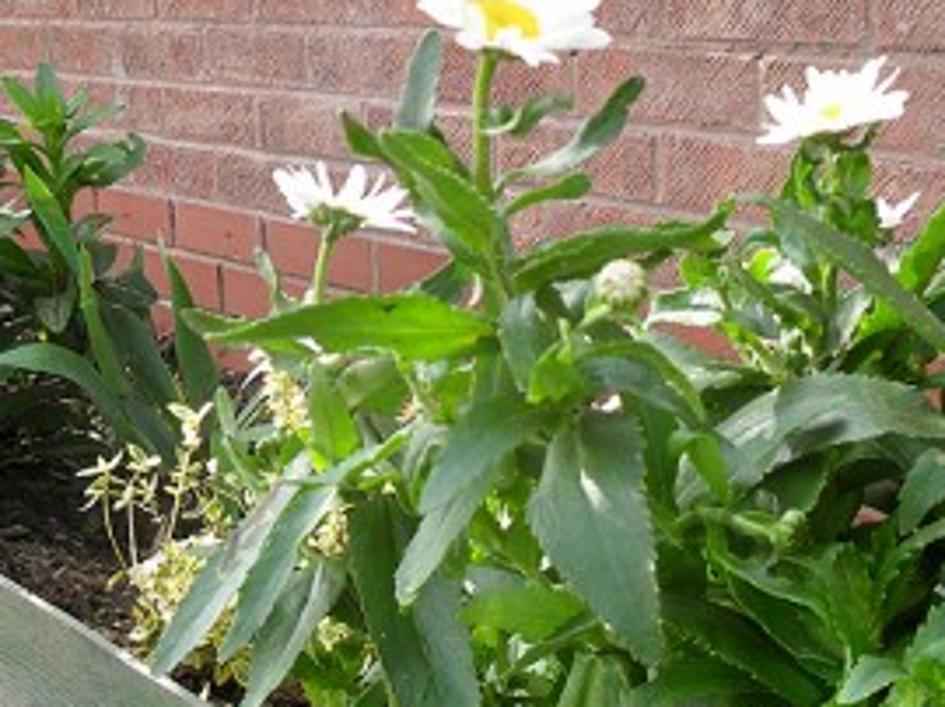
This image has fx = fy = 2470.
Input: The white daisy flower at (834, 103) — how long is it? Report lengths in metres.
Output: 0.09 m end to end.
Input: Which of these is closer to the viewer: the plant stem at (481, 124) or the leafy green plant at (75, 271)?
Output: The plant stem sits closer.
